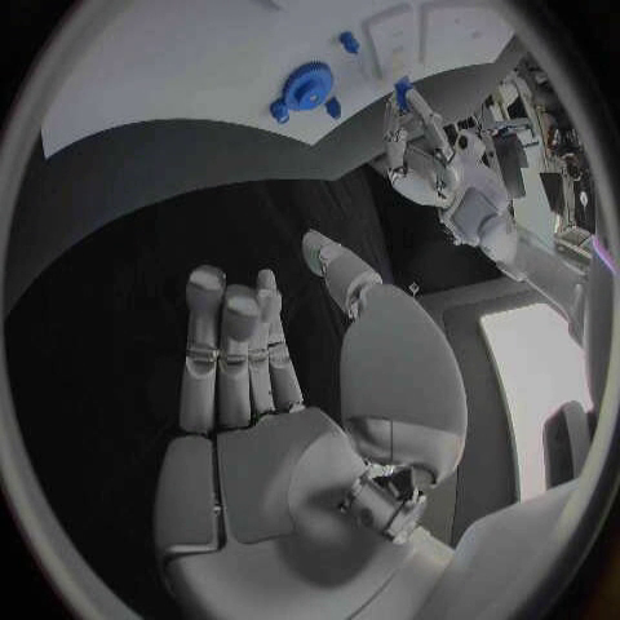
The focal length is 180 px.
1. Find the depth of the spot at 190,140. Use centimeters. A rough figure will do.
That's 14 centimeters.
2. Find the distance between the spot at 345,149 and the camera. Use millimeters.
The spot at 345,149 sits about 408 millimeters away.
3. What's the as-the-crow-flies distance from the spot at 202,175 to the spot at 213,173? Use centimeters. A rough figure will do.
Close to 2 centimeters.
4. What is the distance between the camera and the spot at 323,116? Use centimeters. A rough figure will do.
The depth is 22 centimeters.
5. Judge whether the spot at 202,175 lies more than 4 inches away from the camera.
yes
